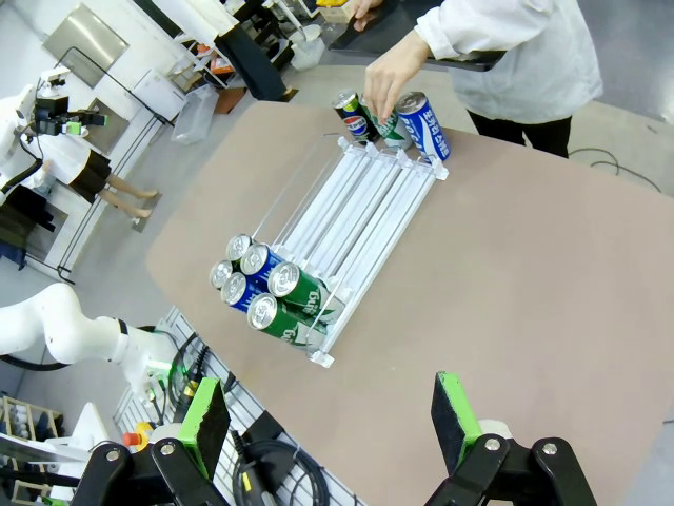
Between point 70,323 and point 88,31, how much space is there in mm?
4069

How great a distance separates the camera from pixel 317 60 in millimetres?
2633

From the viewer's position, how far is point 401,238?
615 mm

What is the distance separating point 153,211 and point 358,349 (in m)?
3.07

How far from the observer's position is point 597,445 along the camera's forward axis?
1.141 feet

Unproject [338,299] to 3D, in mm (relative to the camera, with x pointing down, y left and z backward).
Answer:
(60, -2, -600)

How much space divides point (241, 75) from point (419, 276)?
7.841ft

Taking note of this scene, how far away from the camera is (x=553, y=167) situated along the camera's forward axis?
1.718 feet

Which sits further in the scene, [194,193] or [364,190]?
[194,193]

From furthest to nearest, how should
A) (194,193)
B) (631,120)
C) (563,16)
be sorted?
(631,120)
(194,193)
(563,16)

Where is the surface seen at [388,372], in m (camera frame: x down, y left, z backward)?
(0.159, -0.073, -0.532)

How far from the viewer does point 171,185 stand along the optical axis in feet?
10.21

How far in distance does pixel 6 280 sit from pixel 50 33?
9.294 ft

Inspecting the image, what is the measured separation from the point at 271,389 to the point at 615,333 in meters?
0.53

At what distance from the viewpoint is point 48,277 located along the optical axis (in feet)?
12.14

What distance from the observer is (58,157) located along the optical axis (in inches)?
92.75

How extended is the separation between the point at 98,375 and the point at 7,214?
2.27 meters

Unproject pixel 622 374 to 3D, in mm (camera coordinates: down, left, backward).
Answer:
(139, -352, -366)

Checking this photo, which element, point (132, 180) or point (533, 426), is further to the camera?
point (132, 180)

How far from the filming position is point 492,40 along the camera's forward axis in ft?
1.54

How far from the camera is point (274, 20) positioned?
9.092 feet

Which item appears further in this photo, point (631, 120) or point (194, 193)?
point (631, 120)

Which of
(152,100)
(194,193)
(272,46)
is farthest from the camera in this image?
(152,100)
